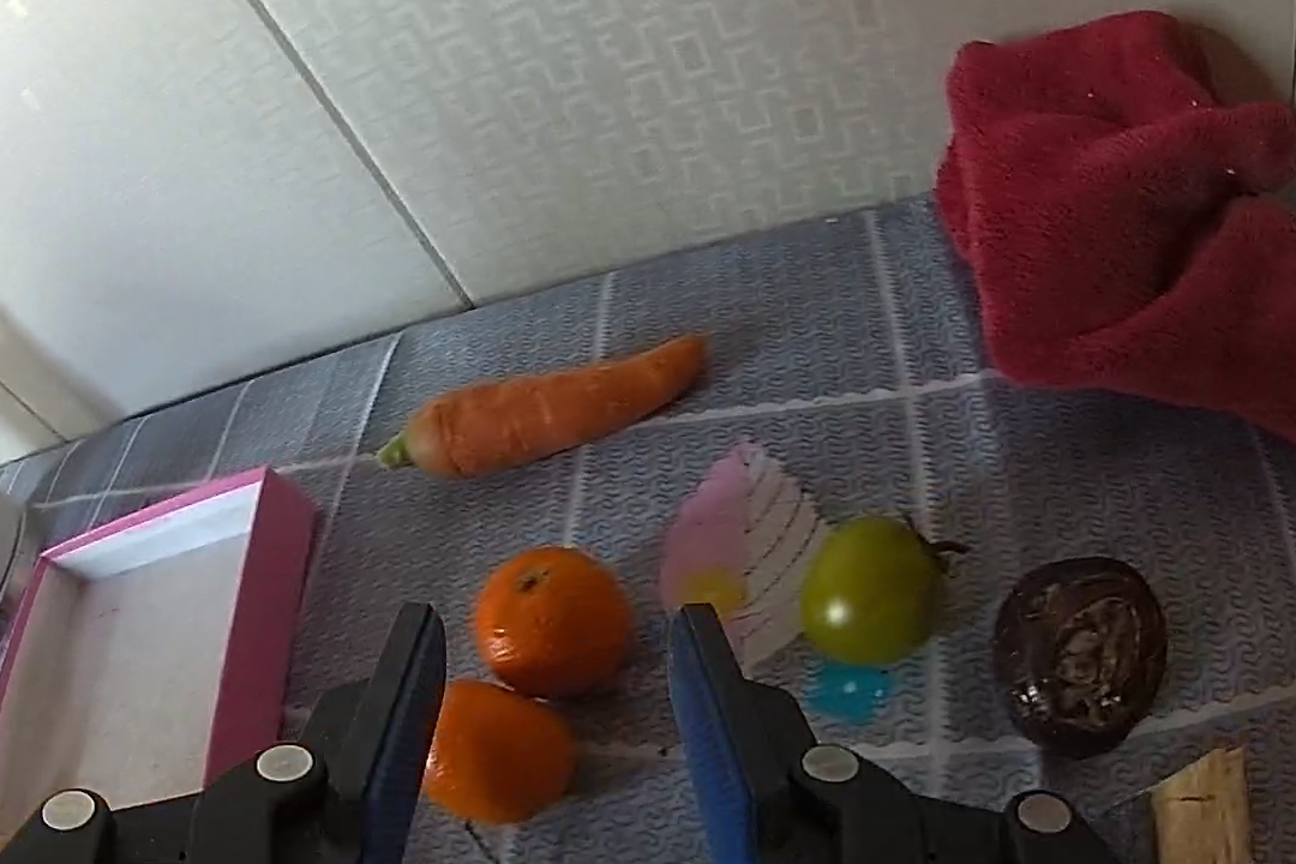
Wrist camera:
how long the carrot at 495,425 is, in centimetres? 11.0 centimetres
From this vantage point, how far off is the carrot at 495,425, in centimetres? 23.3 centimetres
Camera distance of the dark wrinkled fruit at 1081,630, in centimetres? 11.8 centimetres
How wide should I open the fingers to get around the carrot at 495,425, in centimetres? 2.5 centimetres
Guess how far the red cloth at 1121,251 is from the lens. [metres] 0.136 metres
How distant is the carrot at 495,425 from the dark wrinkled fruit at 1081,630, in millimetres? 176 millimetres
